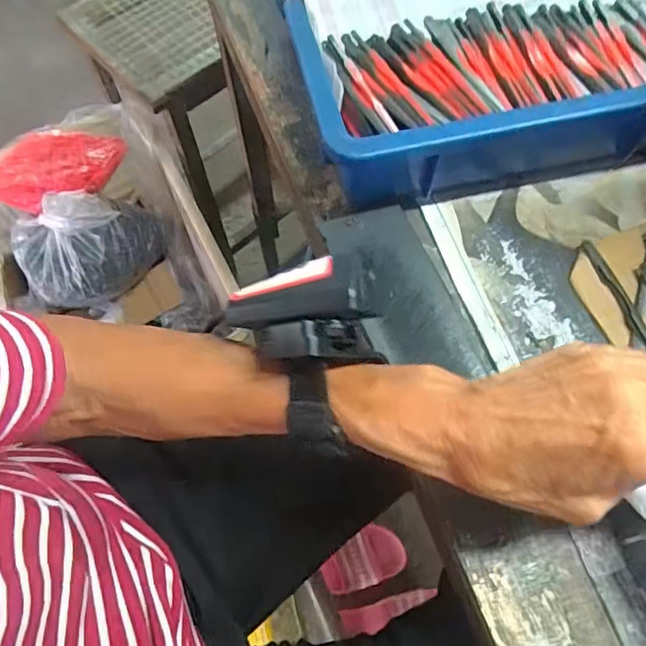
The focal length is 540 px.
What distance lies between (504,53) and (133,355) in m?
0.308

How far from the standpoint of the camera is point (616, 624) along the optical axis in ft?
0.908

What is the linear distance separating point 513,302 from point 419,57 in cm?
17.2

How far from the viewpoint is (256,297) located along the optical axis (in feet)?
0.838

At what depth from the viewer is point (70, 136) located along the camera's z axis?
73.3cm

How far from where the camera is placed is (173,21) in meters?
0.690

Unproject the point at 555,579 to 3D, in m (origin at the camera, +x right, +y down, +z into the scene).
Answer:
(0.120, 0.132, 0.286)

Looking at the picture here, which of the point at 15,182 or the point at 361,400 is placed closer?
the point at 361,400

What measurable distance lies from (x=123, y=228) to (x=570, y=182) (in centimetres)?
57.1

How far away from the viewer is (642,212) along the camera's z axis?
37.5cm

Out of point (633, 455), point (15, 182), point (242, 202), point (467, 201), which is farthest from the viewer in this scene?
point (242, 202)

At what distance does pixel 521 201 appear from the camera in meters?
0.383

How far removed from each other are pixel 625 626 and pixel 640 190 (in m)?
0.274

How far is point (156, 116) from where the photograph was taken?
0.679 meters

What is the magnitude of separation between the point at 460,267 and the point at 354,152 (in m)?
0.110

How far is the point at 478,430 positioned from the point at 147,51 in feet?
2.163

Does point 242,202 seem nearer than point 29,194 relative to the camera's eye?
No

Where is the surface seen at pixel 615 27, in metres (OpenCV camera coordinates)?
(0.205, -0.208, 0.375)

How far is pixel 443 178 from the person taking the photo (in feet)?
1.187

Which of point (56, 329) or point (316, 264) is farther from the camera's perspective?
point (56, 329)

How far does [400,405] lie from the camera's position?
238 millimetres

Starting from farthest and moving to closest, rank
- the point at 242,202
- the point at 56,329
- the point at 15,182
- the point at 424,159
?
the point at 242,202, the point at 15,182, the point at 424,159, the point at 56,329

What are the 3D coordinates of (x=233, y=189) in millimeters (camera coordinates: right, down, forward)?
(-186, -278, 1104)
